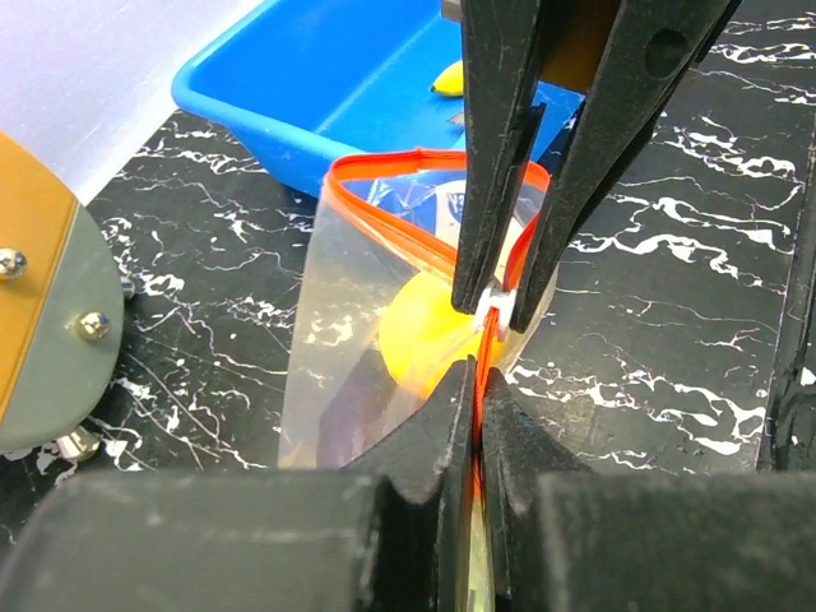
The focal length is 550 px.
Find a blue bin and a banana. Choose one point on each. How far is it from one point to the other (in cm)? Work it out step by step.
Blue bin: at (313, 77), depth ≈ 56.8 cm
Banana: at (448, 86), depth ≈ 56.6 cm
Difference across the image ≈ 14.1 cm
Depth difference = 56.8 − 56.6 = 0.2 cm
Total distance = √(difference across the image² + depth difference²) = √(14.1² + 0.2²) = 14.1 cm
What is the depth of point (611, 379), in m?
0.387
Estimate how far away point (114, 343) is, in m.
0.450
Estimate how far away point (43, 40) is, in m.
0.552
